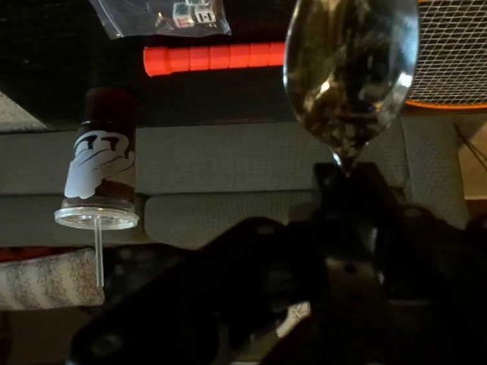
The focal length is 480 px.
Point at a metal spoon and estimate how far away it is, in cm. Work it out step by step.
Position in the image: (353, 35)
Edges: (287, 34), (416, 62)
Apparent size = √((416 − 287)² + (62 − 34)²) = 132 px
True size ≈ 4.2 cm
Depth = focal length × true size ÷ apparent size = 480 × 4.2 ÷ 132 = 15.3 cm
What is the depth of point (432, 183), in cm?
128.3
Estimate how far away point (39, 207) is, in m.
1.598
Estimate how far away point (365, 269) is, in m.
0.097
